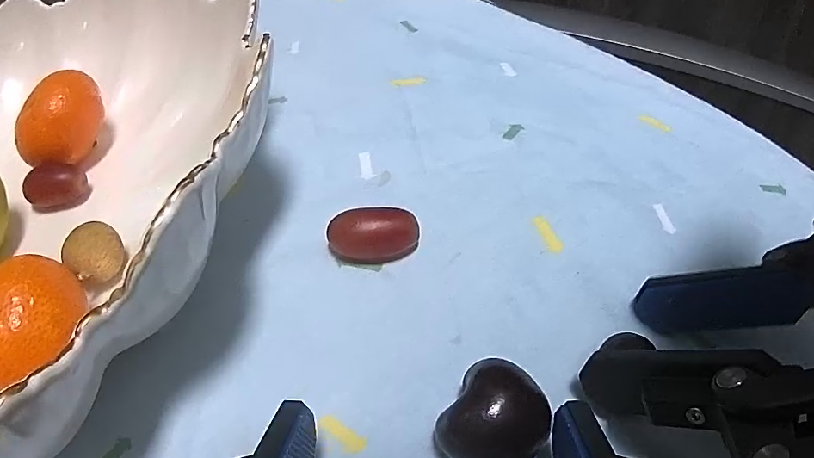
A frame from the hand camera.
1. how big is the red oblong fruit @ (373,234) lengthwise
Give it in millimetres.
31 millimetres.
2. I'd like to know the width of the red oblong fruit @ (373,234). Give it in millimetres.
19 millimetres.
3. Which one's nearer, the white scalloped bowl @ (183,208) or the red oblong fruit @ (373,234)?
The white scalloped bowl.
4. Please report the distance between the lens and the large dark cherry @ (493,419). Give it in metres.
0.124 metres.
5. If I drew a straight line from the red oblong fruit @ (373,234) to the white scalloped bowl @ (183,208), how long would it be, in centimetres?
7.5 centimetres.
